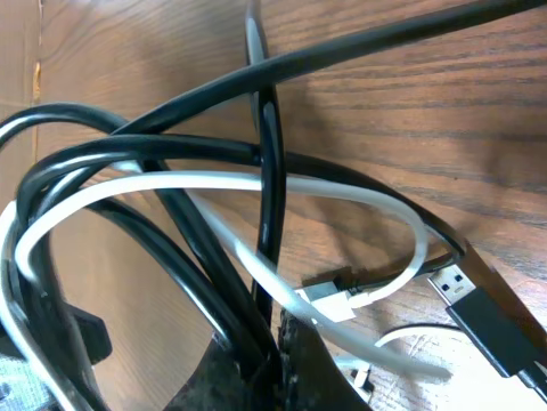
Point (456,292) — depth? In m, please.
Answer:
0.143 m.
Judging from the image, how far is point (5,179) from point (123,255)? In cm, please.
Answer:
47.5 cm.
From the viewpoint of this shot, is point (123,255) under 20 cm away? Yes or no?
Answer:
No.
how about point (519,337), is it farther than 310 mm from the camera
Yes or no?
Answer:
No.
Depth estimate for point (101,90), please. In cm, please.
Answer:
44.1 cm.
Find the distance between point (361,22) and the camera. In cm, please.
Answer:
17.9 cm.
